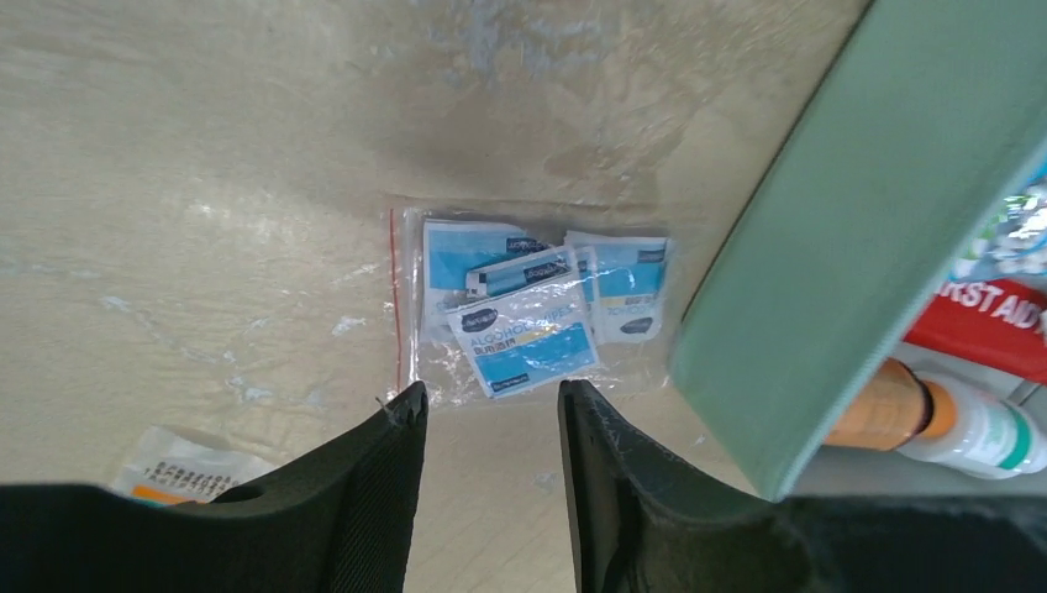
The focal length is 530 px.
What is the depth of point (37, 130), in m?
0.151
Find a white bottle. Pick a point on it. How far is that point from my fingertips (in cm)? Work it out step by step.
Where the fingertips would meet: pixel (503, 391), depth ≈ 14.8 cm
White bottle: pixel (983, 439), depth ≈ 25.1 cm
Forward = object depth − fingertip depth = 25.1 − 14.8 = 10.3 cm
Right of the fingertips ≈ 22.4 cm
Down from the fingertips ≈ 4.1 cm
Distance = √(forward² + right² + down²) = √(10.3² + 22.4² + 4.1²) = 25.0 cm
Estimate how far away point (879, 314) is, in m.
0.156
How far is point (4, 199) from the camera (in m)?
0.158
